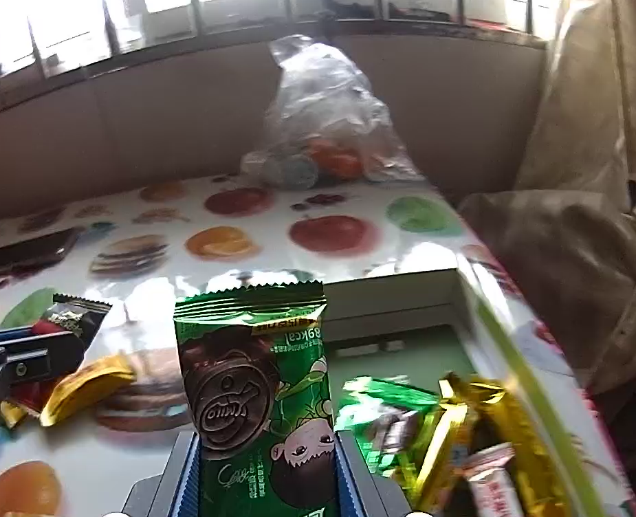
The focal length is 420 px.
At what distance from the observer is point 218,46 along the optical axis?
0.586 meters

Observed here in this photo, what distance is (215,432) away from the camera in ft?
0.361

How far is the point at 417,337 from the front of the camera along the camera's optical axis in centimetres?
30.2

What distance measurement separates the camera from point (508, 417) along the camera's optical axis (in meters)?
0.212

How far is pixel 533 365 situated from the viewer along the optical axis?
0.272 meters

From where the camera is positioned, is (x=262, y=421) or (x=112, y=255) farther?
(x=112, y=255)

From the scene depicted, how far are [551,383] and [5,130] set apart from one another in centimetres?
82.8

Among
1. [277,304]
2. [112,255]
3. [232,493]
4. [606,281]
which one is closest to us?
[232,493]

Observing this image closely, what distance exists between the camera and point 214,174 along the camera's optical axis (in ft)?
2.177

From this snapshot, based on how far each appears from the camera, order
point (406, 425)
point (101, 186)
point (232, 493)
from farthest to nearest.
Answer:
point (101, 186), point (406, 425), point (232, 493)

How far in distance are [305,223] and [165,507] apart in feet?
1.352

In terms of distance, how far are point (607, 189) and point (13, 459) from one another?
0.788 m

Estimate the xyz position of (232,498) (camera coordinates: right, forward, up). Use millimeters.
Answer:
(-22, 97, -63)

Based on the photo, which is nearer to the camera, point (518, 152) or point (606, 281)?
point (606, 281)

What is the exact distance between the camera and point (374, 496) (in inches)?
3.24

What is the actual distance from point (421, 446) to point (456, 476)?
0.083ft

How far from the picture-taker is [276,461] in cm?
10.5

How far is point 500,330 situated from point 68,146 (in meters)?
0.681

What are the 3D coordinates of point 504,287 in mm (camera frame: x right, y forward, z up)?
(168, 354, -20)

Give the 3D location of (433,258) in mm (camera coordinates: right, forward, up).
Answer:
(110, 395, 3)

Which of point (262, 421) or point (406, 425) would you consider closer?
point (262, 421)

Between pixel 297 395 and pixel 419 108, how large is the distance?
63.3cm

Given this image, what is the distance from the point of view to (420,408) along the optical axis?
0.700ft
